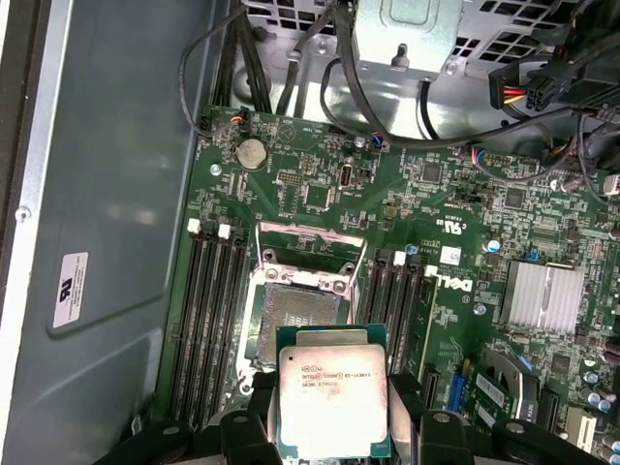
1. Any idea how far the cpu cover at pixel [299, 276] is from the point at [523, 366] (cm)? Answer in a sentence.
The actual distance between the cpu cover at pixel [299, 276] and the point at [523, 366] is close to 14.1 cm.
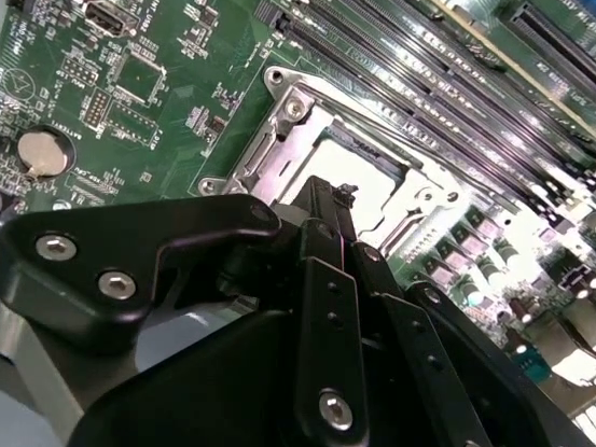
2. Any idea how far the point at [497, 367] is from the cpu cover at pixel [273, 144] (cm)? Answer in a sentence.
The actual distance between the point at [497, 367] and the cpu cover at pixel [273, 144] is close to 11.6 cm.
